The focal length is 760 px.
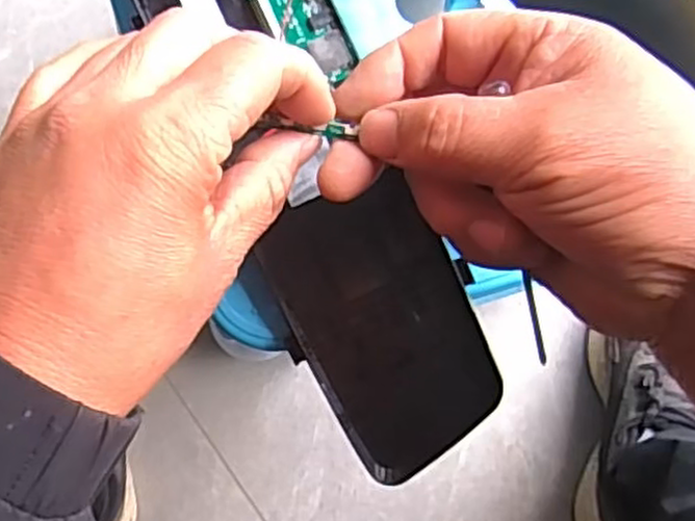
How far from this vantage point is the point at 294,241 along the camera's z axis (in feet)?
1.079

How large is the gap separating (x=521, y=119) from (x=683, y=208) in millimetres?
50

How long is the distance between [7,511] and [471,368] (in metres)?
0.205

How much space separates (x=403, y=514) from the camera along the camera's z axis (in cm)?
81.6

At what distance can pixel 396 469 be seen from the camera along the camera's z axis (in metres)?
0.338

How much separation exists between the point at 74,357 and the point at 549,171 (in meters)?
0.144

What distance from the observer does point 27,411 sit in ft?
0.634

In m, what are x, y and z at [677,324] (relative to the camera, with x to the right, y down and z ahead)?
(0.098, 0.019, 0.243)

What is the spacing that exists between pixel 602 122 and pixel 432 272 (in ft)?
0.403

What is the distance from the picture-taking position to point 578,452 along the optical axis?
0.824 metres

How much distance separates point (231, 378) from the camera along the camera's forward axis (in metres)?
0.797

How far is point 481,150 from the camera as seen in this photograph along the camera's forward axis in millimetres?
235

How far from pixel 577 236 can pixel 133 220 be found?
12.9cm

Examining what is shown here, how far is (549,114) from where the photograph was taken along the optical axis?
230 mm

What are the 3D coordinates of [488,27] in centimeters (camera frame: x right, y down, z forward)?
(4.5, -7.7, 25.6)

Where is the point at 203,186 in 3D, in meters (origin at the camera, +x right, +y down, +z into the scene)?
(-0.041, -0.021, 0.209)

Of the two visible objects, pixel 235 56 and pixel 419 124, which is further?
pixel 419 124

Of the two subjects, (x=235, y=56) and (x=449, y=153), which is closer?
(x=235, y=56)

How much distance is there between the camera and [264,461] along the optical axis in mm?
803
